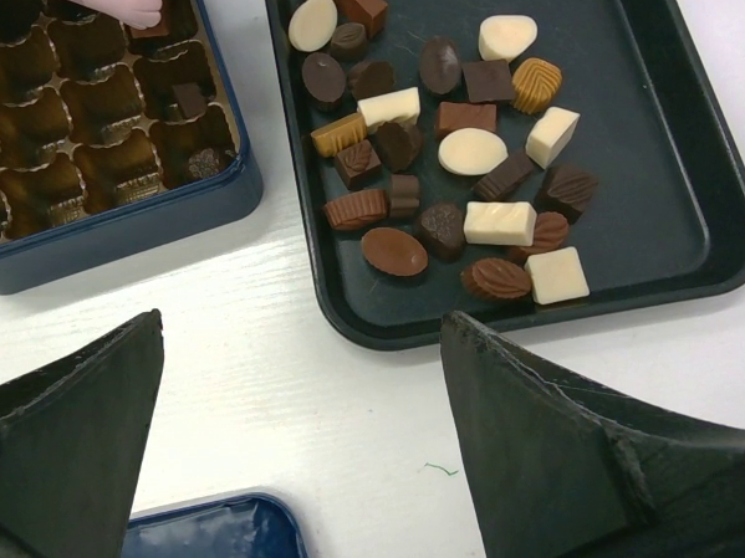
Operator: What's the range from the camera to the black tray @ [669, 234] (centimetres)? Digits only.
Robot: 30.6
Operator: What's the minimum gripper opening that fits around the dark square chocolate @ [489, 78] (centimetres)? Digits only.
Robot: 2.7
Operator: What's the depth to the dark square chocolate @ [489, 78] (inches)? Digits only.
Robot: 12.5
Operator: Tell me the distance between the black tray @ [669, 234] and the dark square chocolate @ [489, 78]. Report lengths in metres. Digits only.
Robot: 0.137
